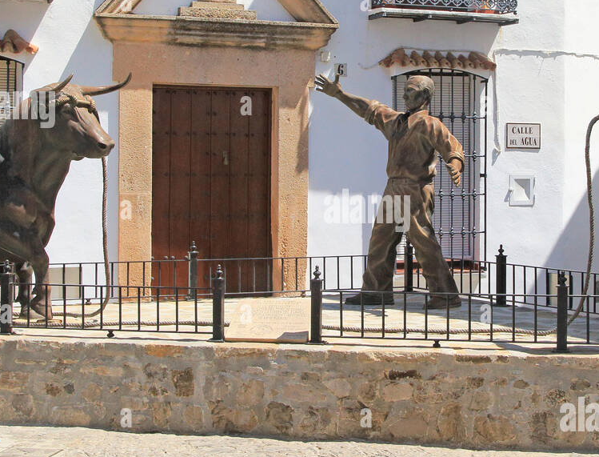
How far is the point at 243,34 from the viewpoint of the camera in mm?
11599

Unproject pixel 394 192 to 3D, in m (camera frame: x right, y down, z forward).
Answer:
(0.81, -0.31, 9.63)

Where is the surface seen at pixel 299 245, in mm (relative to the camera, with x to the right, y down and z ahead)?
(1, 175, 11746)

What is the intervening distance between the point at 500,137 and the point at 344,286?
235cm

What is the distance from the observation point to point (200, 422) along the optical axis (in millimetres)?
7700

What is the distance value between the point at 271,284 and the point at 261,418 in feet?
13.7

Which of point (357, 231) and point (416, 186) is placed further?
point (357, 231)

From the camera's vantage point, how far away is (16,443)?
747cm

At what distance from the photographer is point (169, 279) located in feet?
38.6

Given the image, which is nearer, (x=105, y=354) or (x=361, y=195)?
(x=105, y=354)

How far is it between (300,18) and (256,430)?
5423 mm

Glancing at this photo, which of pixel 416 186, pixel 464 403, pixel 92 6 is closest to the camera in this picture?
pixel 464 403

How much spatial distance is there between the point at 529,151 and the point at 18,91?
534cm

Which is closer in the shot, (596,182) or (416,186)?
(416,186)

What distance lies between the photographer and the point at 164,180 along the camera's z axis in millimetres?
11708

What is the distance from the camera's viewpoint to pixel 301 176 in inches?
463

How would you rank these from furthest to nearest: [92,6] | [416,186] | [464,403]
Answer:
[92,6] → [416,186] → [464,403]

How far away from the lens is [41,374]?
7894mm

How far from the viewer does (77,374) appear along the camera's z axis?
7.84 m

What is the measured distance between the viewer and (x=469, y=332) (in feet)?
25.6

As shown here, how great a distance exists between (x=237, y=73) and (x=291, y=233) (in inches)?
68.2

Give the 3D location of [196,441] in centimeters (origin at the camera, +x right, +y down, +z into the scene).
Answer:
(-68, 141, 752)

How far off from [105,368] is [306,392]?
1.40 meters
